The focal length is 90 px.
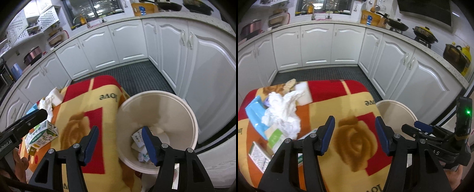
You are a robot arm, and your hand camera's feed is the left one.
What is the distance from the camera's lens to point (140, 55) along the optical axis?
1.229 meters

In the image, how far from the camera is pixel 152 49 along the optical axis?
963mm

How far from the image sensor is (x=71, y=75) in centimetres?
141.2

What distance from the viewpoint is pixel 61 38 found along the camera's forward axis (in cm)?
115.9

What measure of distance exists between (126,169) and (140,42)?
55.57 inches

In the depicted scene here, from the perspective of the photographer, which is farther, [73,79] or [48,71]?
[73,79]

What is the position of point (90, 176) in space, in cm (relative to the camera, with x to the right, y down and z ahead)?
(-5.5, 13.7, 12.9)

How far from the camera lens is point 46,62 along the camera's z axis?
2.740ft

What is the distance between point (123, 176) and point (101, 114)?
0.172 meters

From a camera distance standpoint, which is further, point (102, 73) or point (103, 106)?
point (102, 73)

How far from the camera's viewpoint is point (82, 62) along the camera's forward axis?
4.121 ft

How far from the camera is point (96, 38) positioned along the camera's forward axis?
97.6 centimetres

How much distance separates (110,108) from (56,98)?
21.2 cm

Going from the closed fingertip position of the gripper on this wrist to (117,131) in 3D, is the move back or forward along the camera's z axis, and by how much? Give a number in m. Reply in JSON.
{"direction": "forward", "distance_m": 0.068}

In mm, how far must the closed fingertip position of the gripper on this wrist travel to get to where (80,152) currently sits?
70

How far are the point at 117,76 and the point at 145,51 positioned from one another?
59.8 cm

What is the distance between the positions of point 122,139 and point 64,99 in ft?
0.864

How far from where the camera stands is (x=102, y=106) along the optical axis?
0.757 ft

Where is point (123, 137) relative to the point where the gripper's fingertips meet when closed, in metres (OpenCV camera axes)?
(0.013, 0.080, 0.178)

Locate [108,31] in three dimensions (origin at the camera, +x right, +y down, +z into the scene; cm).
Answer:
(-14.2, -98.3, 91.3)

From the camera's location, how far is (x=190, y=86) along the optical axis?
470 mm

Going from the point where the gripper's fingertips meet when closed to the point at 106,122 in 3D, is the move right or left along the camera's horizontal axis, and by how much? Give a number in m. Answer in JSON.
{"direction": "left", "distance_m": 0.028}

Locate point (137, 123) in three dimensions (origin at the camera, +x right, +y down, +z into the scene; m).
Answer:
(0.087, 0.087, 0.403)

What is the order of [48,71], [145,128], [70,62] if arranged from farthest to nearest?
[70,62] > [48,71] > [145,128]

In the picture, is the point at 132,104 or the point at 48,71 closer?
the point at 132,104

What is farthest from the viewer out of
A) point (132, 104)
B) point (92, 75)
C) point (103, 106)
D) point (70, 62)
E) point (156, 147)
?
point (92, 75)

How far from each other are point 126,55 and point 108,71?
393 millimetres
